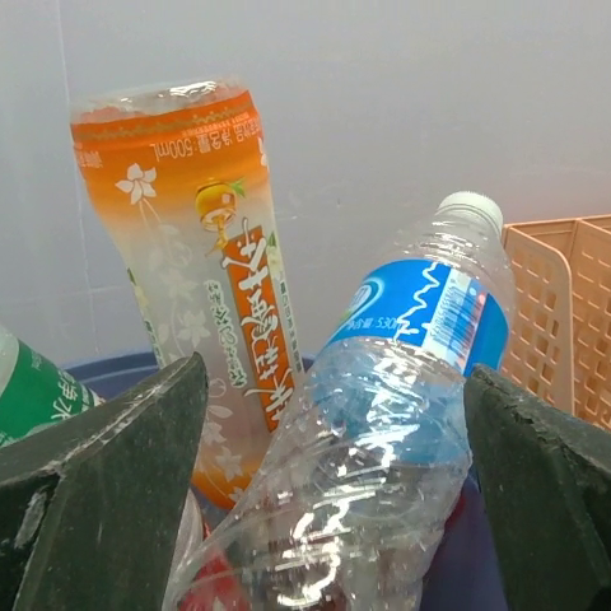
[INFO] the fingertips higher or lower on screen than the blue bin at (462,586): higher
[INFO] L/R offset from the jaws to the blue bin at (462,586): 4.9 centimetres right
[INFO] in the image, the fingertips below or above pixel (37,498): above
